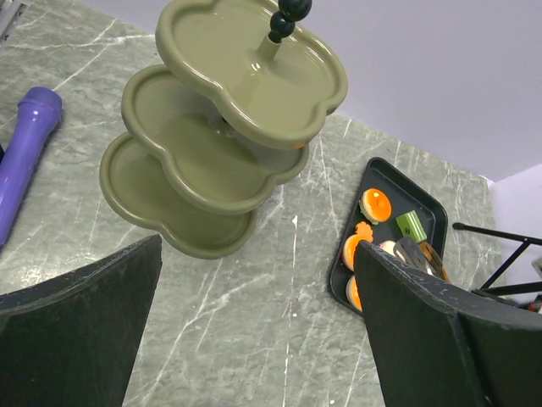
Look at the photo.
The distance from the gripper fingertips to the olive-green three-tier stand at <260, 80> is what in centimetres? 22.7
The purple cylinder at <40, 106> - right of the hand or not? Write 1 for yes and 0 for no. 0
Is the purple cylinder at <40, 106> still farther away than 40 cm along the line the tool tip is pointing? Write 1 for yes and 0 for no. 0
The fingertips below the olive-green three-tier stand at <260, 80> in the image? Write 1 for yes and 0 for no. 1
